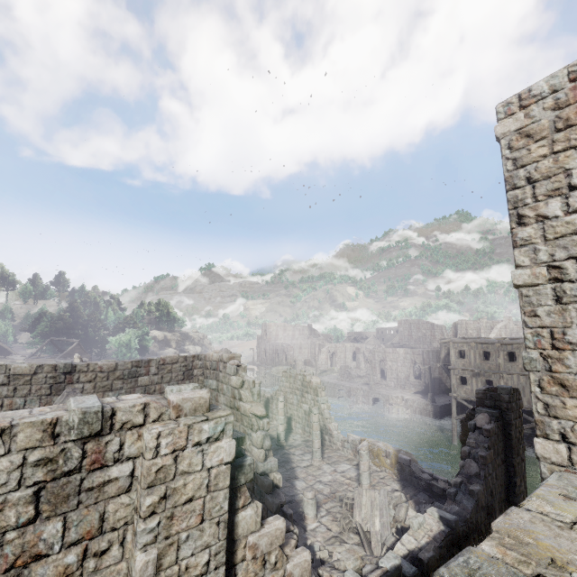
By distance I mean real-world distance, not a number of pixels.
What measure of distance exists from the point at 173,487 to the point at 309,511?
36.0 feet

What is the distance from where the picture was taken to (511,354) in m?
28.8

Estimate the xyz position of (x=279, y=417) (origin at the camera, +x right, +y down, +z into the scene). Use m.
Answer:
(-0.61, 9.25, 20.62)

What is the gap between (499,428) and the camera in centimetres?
1184

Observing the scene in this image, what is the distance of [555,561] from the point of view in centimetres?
241

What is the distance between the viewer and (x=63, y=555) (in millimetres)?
3492

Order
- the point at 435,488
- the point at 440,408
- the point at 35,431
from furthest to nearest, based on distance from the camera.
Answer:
the point at 440,408 → the point at 435,488 → the point at 35,431

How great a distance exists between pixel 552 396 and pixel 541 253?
217cm

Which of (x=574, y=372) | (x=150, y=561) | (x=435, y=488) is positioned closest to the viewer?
(x=150, y=561)

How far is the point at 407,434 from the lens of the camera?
3259 cm

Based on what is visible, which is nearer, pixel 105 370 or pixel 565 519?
pixel 565 519

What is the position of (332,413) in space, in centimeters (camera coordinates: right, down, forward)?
(627, 1789, 4134)

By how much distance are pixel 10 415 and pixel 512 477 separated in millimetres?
16230

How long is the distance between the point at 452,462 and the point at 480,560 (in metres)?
29.8

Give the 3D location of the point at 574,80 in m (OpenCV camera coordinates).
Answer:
(4.32, -3.14, 4.36)

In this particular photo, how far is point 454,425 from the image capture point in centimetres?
3016

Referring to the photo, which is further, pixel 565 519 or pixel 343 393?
pixel 343 393

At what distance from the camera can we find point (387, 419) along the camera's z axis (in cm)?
3775

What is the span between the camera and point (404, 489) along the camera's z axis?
48.8ft

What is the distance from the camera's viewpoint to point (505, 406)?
12250 mm

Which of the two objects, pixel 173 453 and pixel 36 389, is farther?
pixel 36 389

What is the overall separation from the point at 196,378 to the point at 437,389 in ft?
136

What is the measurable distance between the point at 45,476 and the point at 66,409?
0.76m
